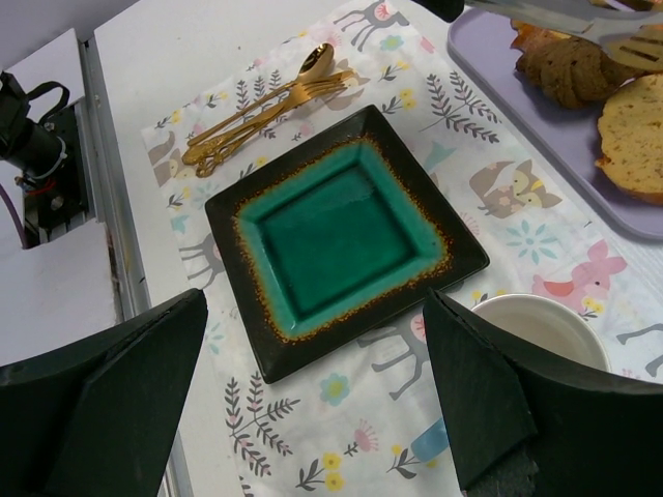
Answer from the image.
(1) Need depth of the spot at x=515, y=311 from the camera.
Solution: 229 mm.
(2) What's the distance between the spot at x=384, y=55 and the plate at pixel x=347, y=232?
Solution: 223 mm.
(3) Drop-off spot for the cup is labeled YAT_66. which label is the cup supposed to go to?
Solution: The cup should go to YAT_66.
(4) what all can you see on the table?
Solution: A square plate, a gold fork and spoon, a white cup, and a purple tray with bread on it, all on or around an animal-print cloth.
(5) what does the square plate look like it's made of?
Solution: It looks like glazed ceramic.
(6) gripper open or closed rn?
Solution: Open
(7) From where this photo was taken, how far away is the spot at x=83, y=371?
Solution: 71 mm.
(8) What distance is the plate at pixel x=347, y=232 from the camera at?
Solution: 380 mm.
